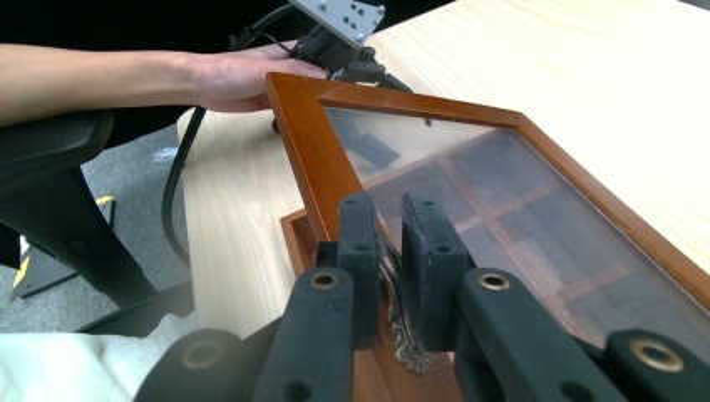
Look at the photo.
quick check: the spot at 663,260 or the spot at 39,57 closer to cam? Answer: the spot at 663,260
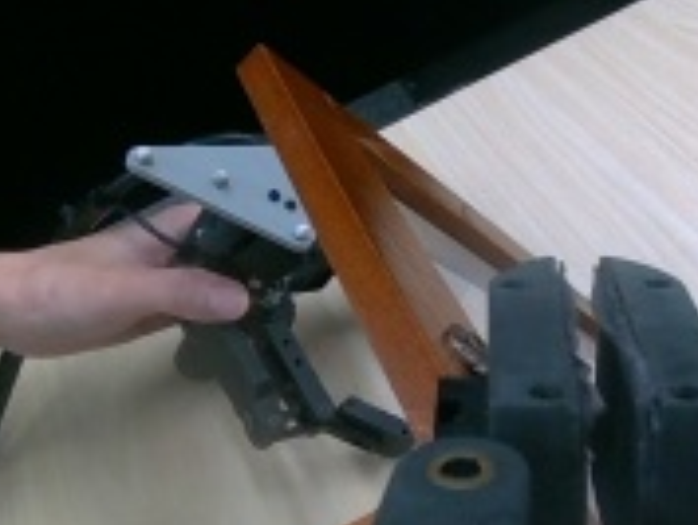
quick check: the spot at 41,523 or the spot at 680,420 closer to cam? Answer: the spot at 680,420
